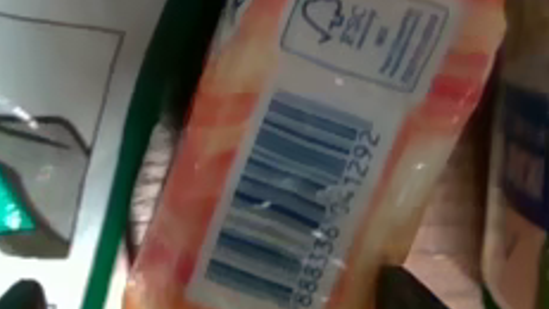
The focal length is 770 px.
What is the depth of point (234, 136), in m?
0.10
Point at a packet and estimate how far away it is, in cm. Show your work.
Position in the image: (357, 39)
Endpoints: (176, 161), (401, 259)
Size in pixels = sqrt((401 - 176)^2 + (259 - 161)^2) = 245 px
Physical size ≈ 3.1 cm
Distance = focal length * physical size / size in pixels = 770 * 3.1 / 245 = 9.7 cm
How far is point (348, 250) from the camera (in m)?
0.10
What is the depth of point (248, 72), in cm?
9.4
